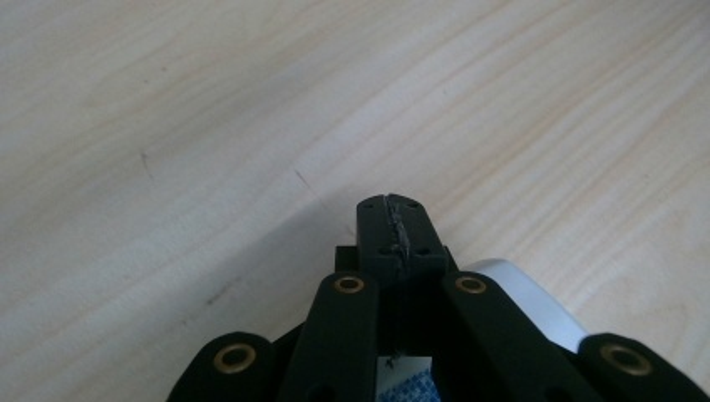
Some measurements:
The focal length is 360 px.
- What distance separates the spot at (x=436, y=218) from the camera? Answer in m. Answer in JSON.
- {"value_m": 0.128}
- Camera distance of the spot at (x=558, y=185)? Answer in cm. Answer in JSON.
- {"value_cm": 13.8}
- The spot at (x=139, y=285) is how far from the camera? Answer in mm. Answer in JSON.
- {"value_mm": 111}
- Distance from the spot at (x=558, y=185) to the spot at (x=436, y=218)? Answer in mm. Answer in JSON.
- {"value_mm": 52}
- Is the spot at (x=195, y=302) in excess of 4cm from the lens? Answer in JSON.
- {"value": true}
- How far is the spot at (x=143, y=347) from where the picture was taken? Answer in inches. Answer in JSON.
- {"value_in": 4.2}
